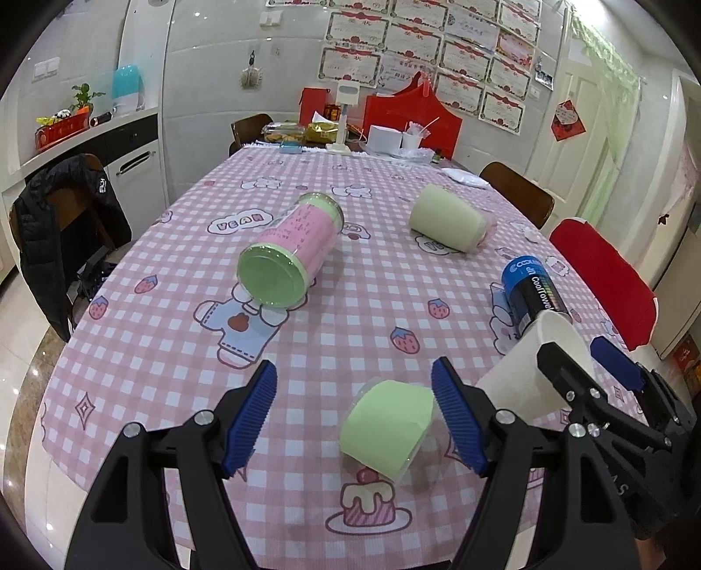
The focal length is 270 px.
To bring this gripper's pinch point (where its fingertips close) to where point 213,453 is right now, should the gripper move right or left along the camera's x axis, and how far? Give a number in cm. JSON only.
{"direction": "left", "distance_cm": 4.0}

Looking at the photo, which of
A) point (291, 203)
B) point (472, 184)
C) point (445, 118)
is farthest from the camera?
point (445, 118)

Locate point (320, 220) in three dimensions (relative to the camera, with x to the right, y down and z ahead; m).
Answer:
(-0.031, -0.071, 0.259)

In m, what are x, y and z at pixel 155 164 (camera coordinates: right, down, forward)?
(-1.037, -0.678, 1.023)

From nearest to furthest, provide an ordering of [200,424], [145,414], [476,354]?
[200,424], [145,414], [476,354]

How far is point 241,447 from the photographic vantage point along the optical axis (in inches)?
2.76

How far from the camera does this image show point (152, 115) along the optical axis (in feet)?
2.777

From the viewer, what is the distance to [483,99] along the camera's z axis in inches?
38.78

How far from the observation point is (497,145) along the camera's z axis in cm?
115.2

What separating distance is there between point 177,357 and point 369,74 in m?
1.303

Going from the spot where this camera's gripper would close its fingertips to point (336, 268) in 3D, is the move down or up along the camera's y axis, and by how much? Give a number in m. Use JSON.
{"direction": "up", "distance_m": 0.062}

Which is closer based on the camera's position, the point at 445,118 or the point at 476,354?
the point at 476,354

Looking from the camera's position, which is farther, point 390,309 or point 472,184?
point 472,184

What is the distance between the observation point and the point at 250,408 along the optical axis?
8.3 cm

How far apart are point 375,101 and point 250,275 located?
1.020 meters

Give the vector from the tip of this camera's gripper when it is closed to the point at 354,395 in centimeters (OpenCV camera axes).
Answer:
(0.2, 4.3, 6.4)

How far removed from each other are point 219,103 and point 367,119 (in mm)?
730

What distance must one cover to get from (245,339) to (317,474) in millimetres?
124

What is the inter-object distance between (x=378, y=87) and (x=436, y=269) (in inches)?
43.87

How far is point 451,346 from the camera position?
246 millimetres

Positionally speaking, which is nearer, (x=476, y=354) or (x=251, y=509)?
(x=251, y=509)

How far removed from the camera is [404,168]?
2.343 ft

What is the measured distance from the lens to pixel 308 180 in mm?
503

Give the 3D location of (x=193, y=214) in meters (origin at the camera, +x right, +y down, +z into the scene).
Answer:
(-0.242, -0.119, 0.349)

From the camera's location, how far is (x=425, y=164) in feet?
2.509

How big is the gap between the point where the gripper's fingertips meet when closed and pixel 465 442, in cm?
6.9

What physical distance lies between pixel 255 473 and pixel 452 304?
0.257 meters
